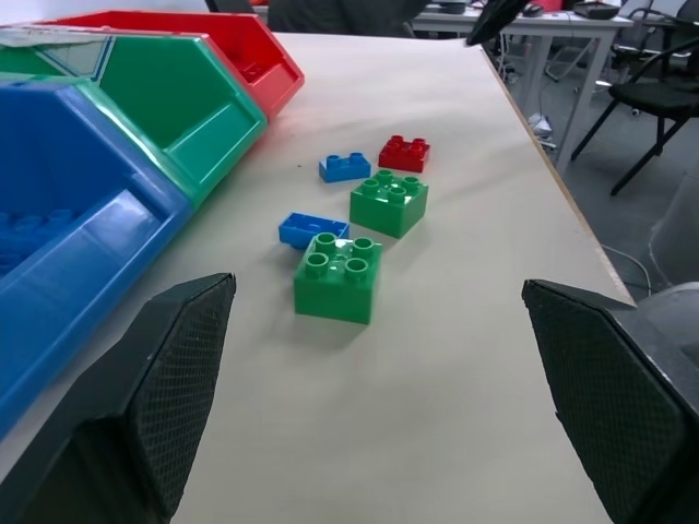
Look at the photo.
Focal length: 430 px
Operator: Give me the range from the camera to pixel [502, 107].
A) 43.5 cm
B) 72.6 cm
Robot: A) 43.5 cm
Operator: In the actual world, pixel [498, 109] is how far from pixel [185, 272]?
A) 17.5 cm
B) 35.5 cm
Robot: B) 35.5 cm
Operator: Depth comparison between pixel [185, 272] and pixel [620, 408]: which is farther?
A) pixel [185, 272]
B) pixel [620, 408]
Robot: A) pixel [185, 272]
